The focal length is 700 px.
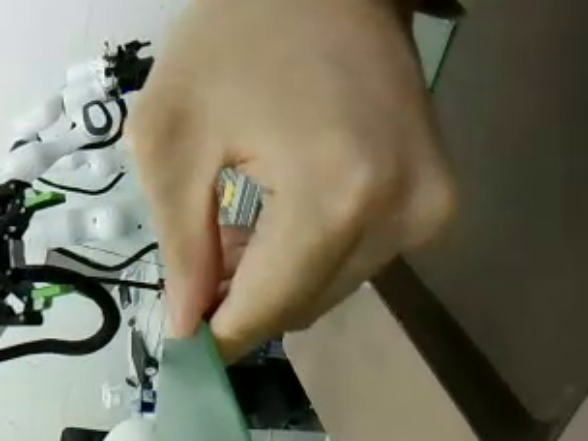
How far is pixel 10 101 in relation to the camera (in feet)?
9.343

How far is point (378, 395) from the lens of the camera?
779mm

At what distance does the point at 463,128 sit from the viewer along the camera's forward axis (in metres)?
0.437

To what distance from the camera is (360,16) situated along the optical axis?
18.6 cm

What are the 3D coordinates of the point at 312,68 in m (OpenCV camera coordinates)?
(0.006, -0.041, 0.185)

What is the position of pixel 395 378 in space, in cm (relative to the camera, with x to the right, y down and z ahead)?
(11.5, 17.1, 74.7)

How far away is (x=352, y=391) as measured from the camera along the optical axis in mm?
836

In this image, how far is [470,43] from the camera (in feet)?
1.471

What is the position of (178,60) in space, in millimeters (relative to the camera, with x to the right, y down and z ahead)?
(-32, -47, 197)

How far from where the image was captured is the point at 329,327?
36.53 inches

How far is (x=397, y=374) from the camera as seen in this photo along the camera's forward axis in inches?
29.24

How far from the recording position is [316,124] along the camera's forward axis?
18.3cm
